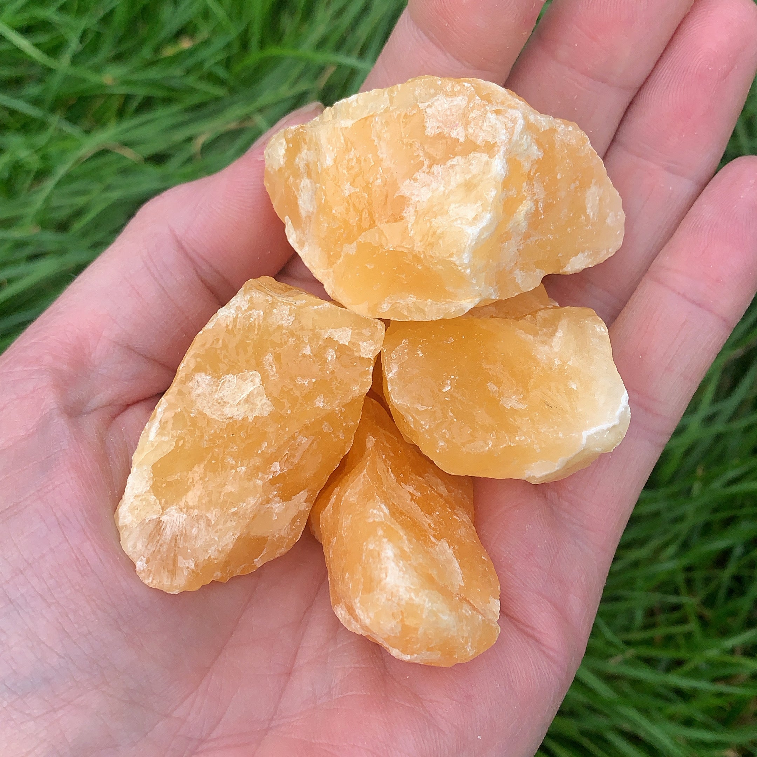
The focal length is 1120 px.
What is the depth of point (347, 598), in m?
0.170
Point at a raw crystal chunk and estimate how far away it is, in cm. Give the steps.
Pixel: (441, 197)
Edge pixels: (268, 191), (619, 204)
Size in pixels = sqrt((619 - 268)**2 + (204 - 191)**2) = 351 px
Actual size ~ 5.5 cm
Distance from the camera = focal length * actual size / size in pixels = 1120 * 5.5 / 351 = 17.5 cm
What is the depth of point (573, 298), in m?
0.208
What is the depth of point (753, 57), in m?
0.204
